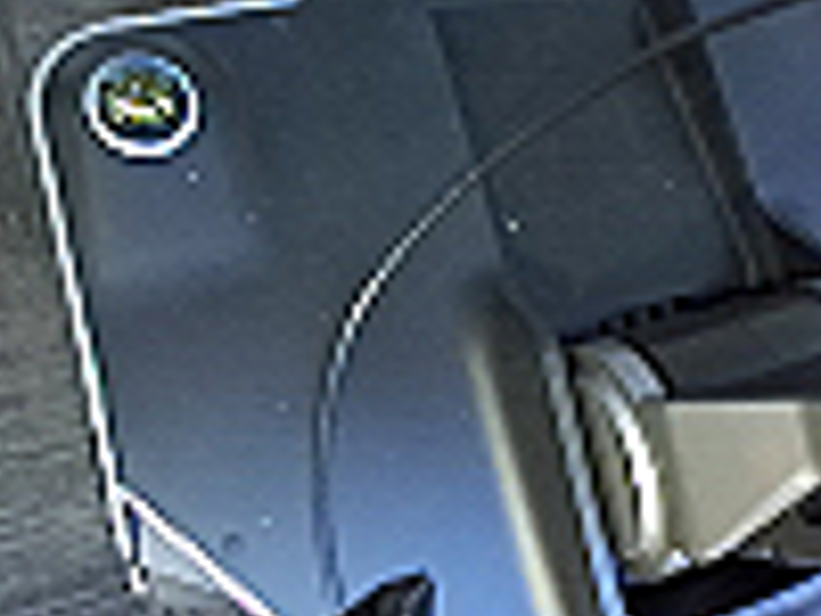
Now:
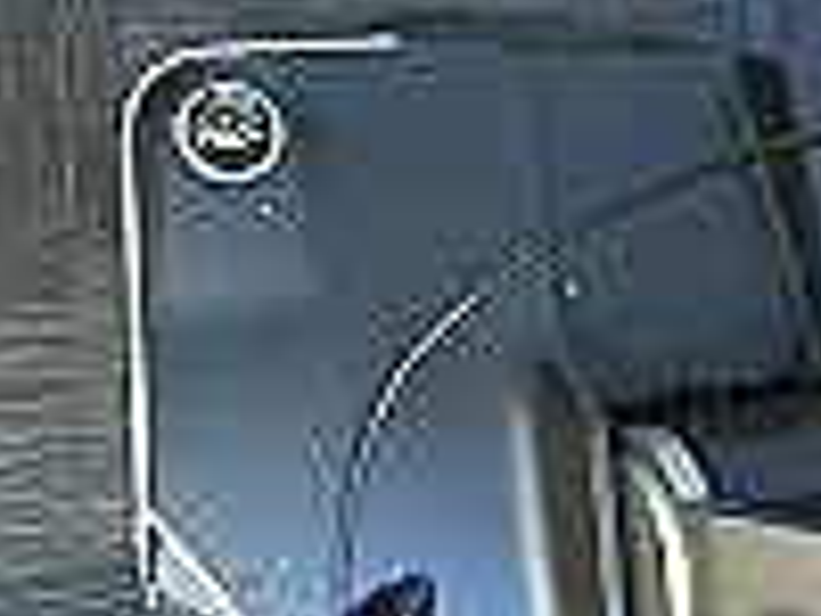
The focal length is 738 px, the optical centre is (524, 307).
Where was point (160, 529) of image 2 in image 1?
[135, 505]
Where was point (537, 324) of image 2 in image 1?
[480, 261]
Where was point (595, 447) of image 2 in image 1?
[548, 364]
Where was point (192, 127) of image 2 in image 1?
[102, 102]
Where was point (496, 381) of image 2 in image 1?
[447, 320]
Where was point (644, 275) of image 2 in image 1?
[577, 204]
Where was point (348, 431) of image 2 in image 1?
[309, 387]
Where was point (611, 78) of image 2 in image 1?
[520, 17]
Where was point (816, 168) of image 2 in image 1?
[727, 84]
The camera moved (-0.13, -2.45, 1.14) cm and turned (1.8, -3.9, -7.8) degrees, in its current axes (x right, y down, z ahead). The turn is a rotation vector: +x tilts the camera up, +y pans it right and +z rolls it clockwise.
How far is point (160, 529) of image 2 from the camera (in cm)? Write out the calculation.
In image 1: (135, 505)
Lens distortion: small
With the camera's turn undone = (135, 505) rotated by (-1.8, 3.9, 7.8) degrees = (170, 473)
Disparity in y = 473 - 529 = -56 px
Pixels from centre = 473 - 307 = 166 px
Depth = (focal length * move down - pixels from centre * move ahead) / disparity = (738 * (-2.45) - 166 * 1.14) / (-56) = (-1808.1 - 189.24) / (-56) = -1997.34 / (-56) = 35.7 cm
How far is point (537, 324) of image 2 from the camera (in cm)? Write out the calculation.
In image 1: (480, 261)
Lens distortion: small
With the camera's turn undone = (480, 261) rotated by (-1.8, 3.9, 7.8) degrees = (535, 282)
Disparity in y = 282 - 324 = -42 px
Pixels from centre = 282 - 307 = -25 px
Depth = (focal length * move down - pixels from centre * move ahead) / disparity = (738 * (-2.45) - (-25) * 1.14) / (-42) = (-1808.1 - (-28.5)) / (-42) = -1779.6 / (-42) = 42.4 cm
